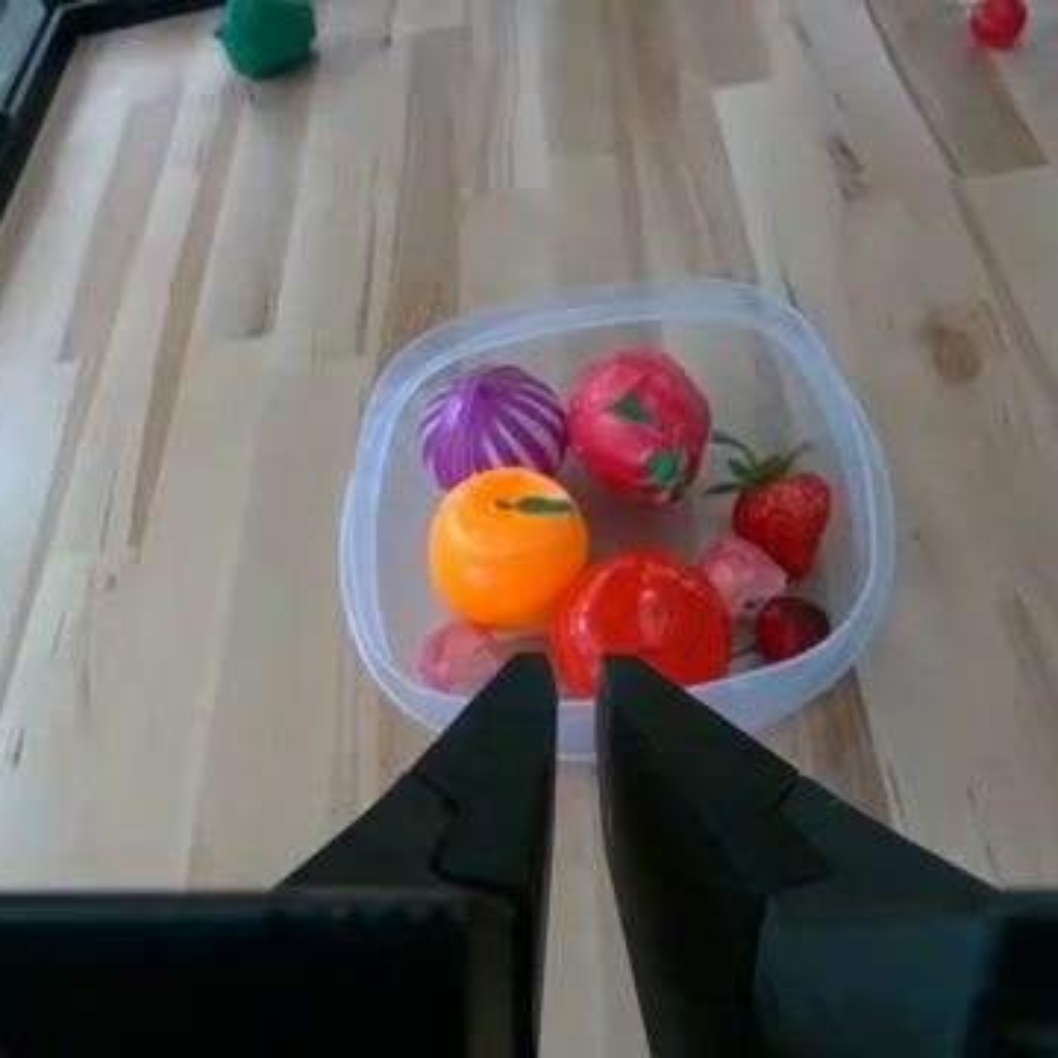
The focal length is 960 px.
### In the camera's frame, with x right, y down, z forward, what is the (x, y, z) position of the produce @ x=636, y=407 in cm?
(4.1, -4.1, 30.1)

